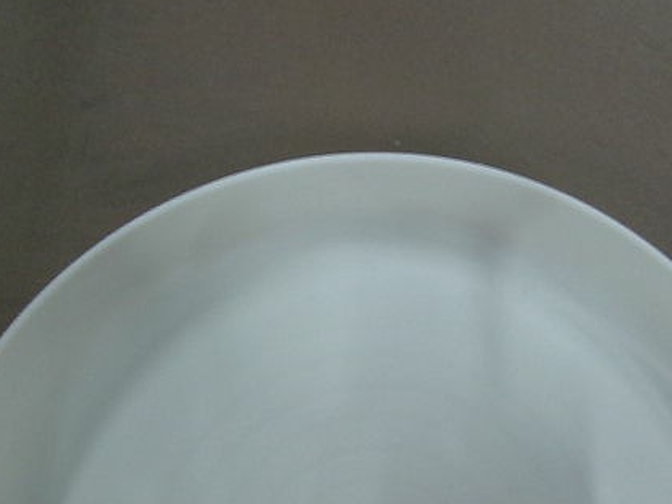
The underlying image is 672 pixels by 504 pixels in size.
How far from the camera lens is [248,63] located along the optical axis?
0.590 ft

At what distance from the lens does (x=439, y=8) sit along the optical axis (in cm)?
18.0

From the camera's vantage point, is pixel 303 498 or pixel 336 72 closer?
pixel 303 498

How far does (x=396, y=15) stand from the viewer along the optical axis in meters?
0.18

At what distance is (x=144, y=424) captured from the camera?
6.32 inches

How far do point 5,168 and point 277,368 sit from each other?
78 millimetres

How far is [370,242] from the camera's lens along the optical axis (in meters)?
0.16

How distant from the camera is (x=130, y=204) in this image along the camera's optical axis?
0.577 ft

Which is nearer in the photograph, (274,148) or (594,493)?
(594,493)

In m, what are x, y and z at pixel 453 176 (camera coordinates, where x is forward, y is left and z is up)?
(0.151, -0.024, 0.015)

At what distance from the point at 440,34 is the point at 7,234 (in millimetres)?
110

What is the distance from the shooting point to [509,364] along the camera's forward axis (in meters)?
0.16

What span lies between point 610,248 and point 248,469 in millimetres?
89

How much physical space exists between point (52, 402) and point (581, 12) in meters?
0.15

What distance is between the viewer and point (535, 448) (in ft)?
0.51

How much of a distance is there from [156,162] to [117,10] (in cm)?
3.8

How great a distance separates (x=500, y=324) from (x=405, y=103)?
2.23 inches

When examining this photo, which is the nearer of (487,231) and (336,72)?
(487,231)

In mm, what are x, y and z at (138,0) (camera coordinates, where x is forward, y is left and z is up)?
(184, 46, 59)

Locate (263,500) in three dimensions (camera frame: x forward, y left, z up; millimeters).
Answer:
(158, 16, -53)

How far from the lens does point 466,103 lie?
17.6cm
